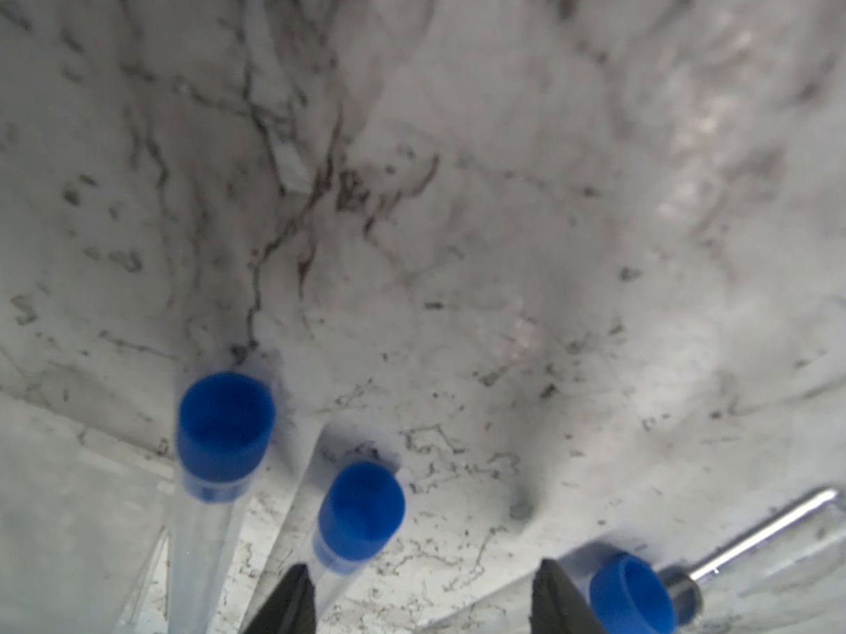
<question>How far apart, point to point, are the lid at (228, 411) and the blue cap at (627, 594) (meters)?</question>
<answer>It's about 0.086 m.</answer>
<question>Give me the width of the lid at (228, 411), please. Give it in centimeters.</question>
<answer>Somewhere near 1.5 cm.</answer>
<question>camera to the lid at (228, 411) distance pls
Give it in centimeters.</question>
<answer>7.8 cm or so.</answer>
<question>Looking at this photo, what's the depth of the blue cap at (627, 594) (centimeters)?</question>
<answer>The camera is 9.7 cm from the blue cap at (627, 594).</answer>
